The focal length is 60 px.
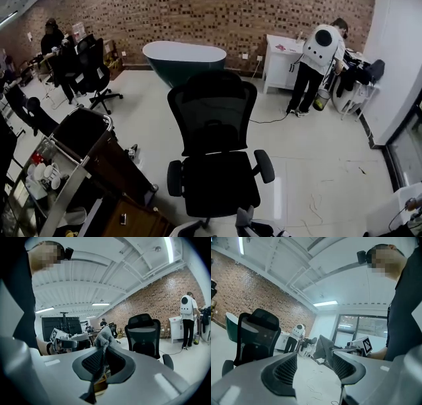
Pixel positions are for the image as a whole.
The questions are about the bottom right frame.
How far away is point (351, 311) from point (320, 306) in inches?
64.67

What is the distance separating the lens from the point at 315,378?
1.216m

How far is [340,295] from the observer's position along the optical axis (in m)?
2.221

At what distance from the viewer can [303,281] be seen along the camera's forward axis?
2.137 metres

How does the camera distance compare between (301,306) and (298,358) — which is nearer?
(298,358)

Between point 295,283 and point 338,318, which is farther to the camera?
point 338,318

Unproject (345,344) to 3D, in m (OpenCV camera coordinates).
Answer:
(1.269, 1.045, 2.346)

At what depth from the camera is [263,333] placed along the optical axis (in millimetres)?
531

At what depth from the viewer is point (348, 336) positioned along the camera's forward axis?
238.7cm

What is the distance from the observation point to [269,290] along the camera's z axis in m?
1.906

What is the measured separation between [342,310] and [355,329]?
1.157 meters

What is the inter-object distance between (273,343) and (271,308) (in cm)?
207.2

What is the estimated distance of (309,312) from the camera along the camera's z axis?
3402mm

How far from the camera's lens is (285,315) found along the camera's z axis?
2.494 meters

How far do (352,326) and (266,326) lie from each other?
2.890m

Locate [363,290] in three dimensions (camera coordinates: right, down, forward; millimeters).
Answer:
(1495, -1032, 1515)

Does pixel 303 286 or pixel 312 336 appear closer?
pixel 303 286
